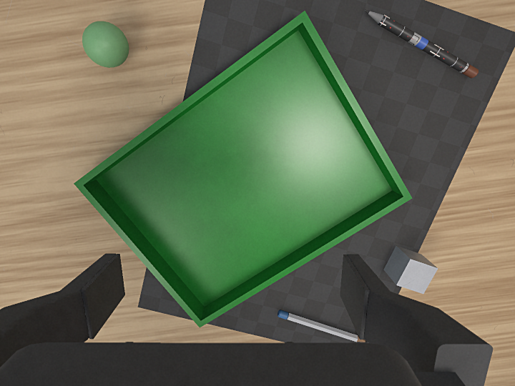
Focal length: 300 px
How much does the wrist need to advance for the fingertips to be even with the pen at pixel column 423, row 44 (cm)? Something like 16.3 cm.
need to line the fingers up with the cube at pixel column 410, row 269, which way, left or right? Right, no doubt.
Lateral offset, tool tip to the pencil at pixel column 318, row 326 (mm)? 76 mm right, approximately.
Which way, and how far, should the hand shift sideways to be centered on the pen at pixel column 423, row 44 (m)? For the pen at pixel column 423, row 44: 0.149 m right.
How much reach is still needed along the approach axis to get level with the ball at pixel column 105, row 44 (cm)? Close to 13.8 cm.
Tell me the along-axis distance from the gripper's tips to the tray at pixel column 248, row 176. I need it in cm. I'd say 16.6 cm.
